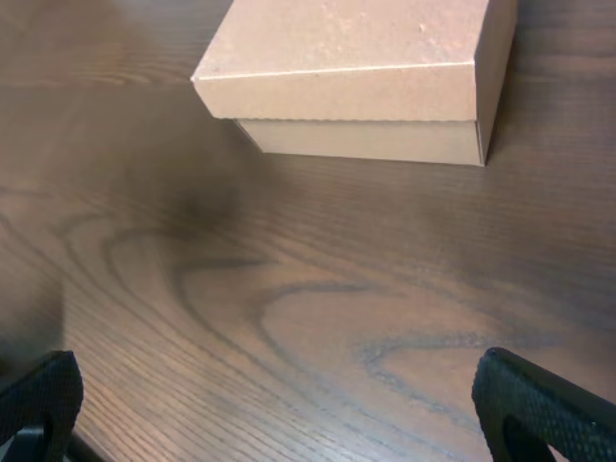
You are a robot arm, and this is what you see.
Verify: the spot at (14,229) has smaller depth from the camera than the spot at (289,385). no
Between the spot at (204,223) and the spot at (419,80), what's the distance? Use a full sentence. A string stretched from the spot at (204,223) to the spot at (419,80) would measure 9.2 inches.
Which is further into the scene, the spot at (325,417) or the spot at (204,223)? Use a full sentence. Depth comparison of the spot at (325,417) and the spot at (204,223): the farther is the spot at (204,223).
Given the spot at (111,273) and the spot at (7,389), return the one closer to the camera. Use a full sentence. From the camera's viewpoint, the closer of the spot at (111,273) and the spot at (7,389) is the spot at (7,389).
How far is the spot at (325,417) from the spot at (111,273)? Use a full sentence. distance from the spot at (325,417) to the spot at (111,273) is roughly 10.5 inches
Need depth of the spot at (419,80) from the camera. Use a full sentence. Along the camera's viewing axis, the spot at (419,80) is 9.1 inches out.
